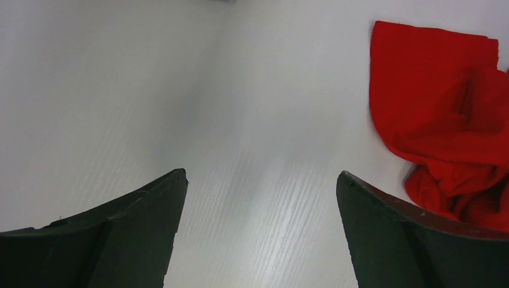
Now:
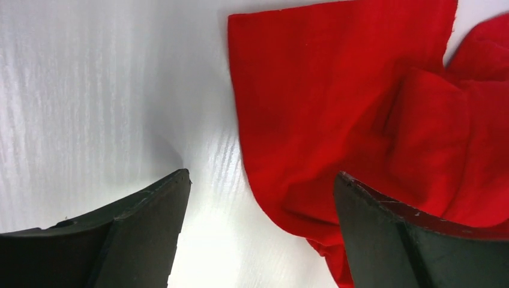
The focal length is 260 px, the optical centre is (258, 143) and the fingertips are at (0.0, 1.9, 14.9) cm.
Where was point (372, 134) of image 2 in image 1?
[453, 112]
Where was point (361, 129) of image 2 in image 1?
[444, 105]
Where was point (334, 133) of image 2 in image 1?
[426, 102]
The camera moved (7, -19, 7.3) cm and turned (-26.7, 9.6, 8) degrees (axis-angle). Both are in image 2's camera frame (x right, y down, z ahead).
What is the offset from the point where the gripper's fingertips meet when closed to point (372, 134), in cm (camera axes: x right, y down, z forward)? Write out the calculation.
Match in image 1: (453, 112)
Lens distortion: small
With the camera's turn undone = (453, 112) rotated by (26.7, -9.6, -8) degrees = (407, -46)
Parallax in y = -46 - 134 = -180 px
Pixels from centre = -46 - 143 = -189 px
Depth = (focal length * move down - pixels from centre * move ahead) / parallax = (260 * (-19) - (-189) * 7.3) / (-180) = (-4940 - (-1379.7)) / (-180) = -3560.3 / (-180) = 19.8 cm
Right of the camera = (x - centre x) * depth / focal length = (372 - 258) * 19.8 / 260 = 8.7 cm
Down from the camera = (y - centre y) * depth / focal length = (134 - 143) * 19.8 / 260 = -0.7 cm
From the fingertips = (right, down, depth) - fingertips = (8.7, -0.7, 19.8) - (0.0, 1.9, 14.9) = (8.7, -2.6, 4.9) cm
Between the fingers? no
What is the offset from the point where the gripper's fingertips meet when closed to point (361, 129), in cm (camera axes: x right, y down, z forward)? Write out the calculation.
Match in image 1: (444, 105)
Lens distortion: small
With the camera's turn undone = (444, 105) rotated by (26.7, -9.6, -8) degrees = (400, -54)
Parallax in y = -54 - 129 = -183 px
Pixels from centre = -54 - 143 = -197 px
Depth = (focal length * move down - pixels from centre * move ahead) / parallax = (260 * (-19) - (-197) * 7.3) / (-183) = (-4940 - (-1438.1)) / (-183) = -3501.9 / (-183) = 19.1 cm
Right of the camera = (x - centre x) * depth / focal length = (361 - 258) * 19.1 / 260 = 7.6 cm
Down from the camera = (y - centre y) * depth / focal length = (129 - 143) * 19.1 / 260 = -1.0 cm
From the fingertips = (right, down, depth) - fingertips = (7.6, -1.0, 19.1) - (0.0, 1.9, 14.9) = (7.6, -2.9, 4.2) cm
Between the fingers? no
